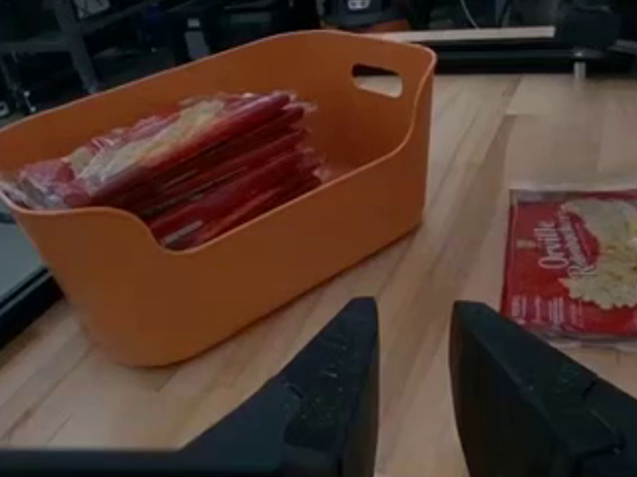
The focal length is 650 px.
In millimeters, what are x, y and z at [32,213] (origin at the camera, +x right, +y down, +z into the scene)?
(-137, -12, 319)

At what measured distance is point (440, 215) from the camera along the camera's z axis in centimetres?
47.2

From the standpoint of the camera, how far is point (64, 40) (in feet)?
10.78

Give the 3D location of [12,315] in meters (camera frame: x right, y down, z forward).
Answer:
(-0.201, 0.050, 0.441)

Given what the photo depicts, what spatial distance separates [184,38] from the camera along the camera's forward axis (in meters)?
3.06

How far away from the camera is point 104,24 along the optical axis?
10.982 feet

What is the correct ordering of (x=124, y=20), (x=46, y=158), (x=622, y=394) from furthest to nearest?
1. (x=124, y=20)
2. (x=46, y=158)
3. (x=622, y=394)

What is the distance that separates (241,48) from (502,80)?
0.32 meters

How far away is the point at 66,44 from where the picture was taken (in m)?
3.29

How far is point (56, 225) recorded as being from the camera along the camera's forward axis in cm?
31.8

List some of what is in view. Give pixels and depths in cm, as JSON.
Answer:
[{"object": "basket", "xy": [219, 285], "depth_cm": 36.6}]

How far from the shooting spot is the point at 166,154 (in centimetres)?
37.9

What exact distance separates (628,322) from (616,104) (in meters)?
0.32

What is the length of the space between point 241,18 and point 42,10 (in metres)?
1.30

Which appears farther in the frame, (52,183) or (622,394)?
(52,183)

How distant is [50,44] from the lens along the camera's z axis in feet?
10.84

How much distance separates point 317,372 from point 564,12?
0.34 metres

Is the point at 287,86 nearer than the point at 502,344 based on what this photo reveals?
No
